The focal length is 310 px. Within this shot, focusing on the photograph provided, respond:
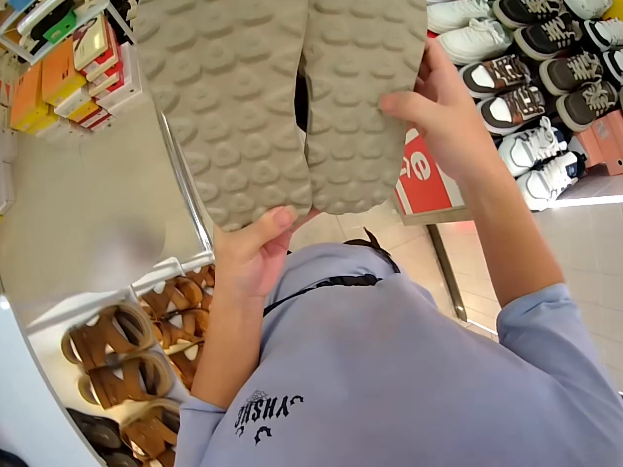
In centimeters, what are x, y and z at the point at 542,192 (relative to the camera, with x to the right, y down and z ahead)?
(56.3, -11.0, 59.0)

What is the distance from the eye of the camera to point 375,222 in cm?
148.7

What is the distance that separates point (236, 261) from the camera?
26.3 centimetres

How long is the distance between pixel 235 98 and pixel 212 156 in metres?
0.05

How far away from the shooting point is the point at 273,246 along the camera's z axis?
0.985 ft

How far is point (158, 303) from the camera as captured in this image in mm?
806

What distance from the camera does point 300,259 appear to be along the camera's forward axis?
0.48 meters

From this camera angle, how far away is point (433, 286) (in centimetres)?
159.1

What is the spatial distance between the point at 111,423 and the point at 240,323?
23.86 inches

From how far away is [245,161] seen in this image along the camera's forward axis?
8.51 inches

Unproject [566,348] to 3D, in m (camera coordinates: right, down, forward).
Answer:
(0.222, 0.098, 0.184)

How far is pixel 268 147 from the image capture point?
21.0 centimetres

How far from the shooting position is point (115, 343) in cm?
48.4

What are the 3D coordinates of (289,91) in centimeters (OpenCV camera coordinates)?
(-1.6, -9.2, 18.3)

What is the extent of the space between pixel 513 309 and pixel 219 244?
31.1cm

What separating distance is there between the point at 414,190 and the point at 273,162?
1056 mm
